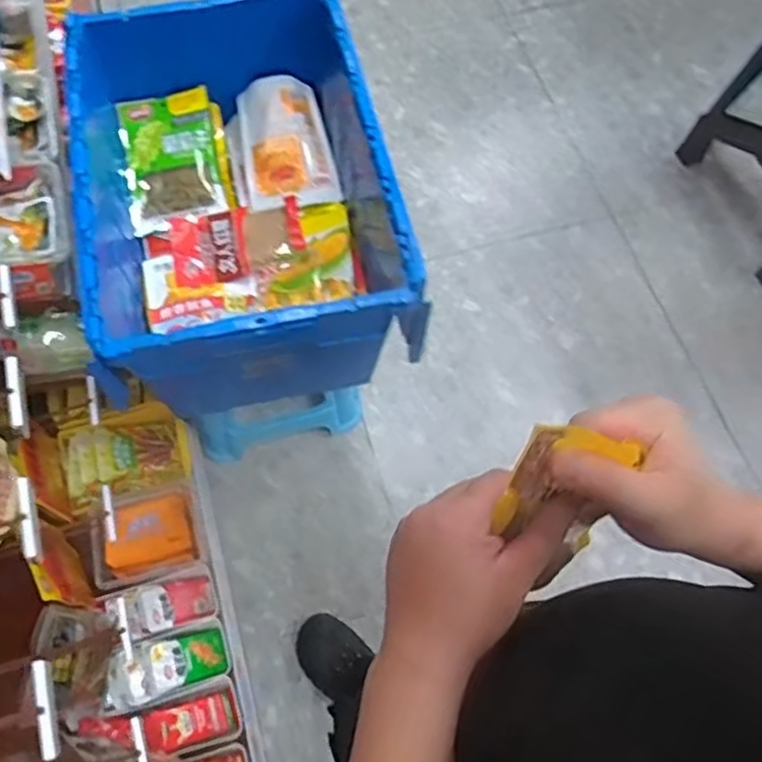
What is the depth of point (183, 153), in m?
1.120
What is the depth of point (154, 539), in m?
1.213
